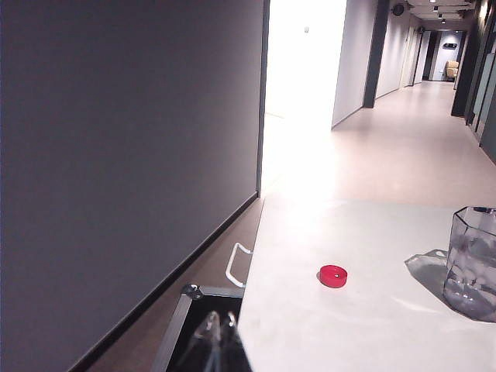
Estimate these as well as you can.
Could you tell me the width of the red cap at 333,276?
Roughly 35 millimetres
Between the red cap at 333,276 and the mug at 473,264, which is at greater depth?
The red cap
